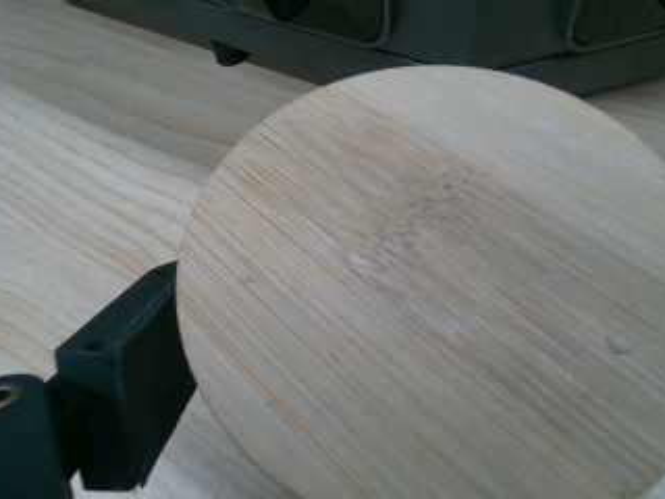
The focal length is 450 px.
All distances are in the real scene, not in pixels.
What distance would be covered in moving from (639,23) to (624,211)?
138mm

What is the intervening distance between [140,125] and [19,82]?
83mm

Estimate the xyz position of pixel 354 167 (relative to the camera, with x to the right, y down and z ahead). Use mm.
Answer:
(3, -11, 62)

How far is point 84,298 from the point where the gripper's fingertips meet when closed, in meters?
0.11

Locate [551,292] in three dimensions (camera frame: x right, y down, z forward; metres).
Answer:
(0.025, 0.005, 0.050)

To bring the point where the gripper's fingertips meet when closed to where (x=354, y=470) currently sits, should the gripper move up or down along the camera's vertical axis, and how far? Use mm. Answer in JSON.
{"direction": "down", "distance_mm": 16}

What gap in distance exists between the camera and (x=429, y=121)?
6.8 centimetres

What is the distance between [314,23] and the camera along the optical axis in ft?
0.56

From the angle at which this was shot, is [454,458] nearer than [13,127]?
Yes

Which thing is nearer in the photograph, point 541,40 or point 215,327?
point 215,327

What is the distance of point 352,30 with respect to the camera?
0.16 metres

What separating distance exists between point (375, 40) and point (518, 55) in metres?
0.05

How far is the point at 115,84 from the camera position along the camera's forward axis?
224 millimetres

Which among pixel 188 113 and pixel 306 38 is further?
pixel 188 113

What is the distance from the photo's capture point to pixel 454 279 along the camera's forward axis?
0.05 metres

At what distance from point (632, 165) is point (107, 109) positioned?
0.22 meters

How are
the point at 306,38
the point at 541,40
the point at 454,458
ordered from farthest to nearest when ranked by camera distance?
the point at 306,38
the point at 541,40
the point at 454,458

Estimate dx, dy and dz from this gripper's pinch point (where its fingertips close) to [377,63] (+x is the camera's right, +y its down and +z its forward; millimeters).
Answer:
(4, -78, 60)

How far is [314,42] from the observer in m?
0.18

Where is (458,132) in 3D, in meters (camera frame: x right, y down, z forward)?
(0.019, -0.017, 0.066)

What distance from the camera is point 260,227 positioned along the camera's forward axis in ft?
0.19

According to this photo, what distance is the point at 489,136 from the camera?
0.212ft

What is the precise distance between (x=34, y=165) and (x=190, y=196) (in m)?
0.08

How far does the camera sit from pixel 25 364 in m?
0.15

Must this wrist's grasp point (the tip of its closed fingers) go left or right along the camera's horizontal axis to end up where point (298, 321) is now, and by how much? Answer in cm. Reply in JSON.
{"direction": "left", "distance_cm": 1.7}

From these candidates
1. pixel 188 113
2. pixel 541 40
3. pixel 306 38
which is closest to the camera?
pixel 541 40

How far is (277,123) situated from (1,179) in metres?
0.19
